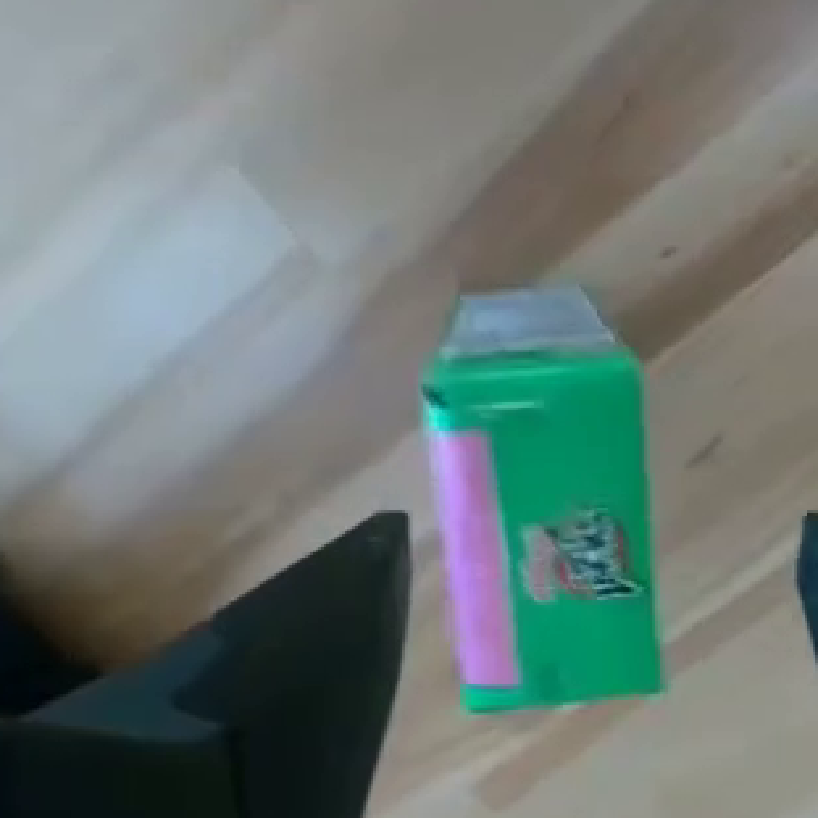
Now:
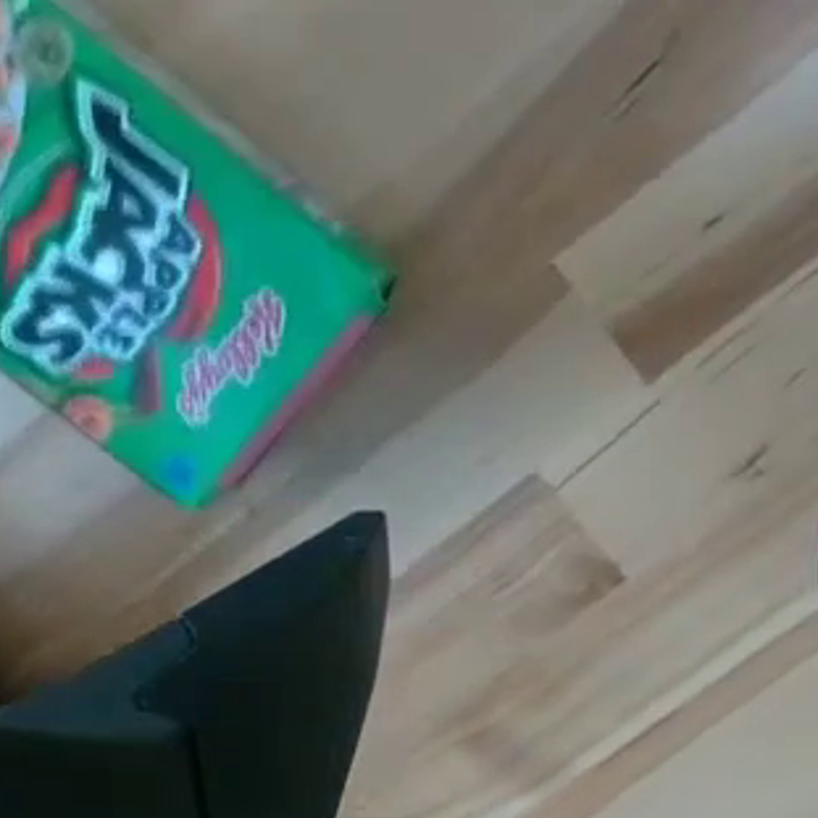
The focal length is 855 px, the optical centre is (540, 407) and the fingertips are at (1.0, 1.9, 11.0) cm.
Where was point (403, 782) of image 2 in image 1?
[418, 723]
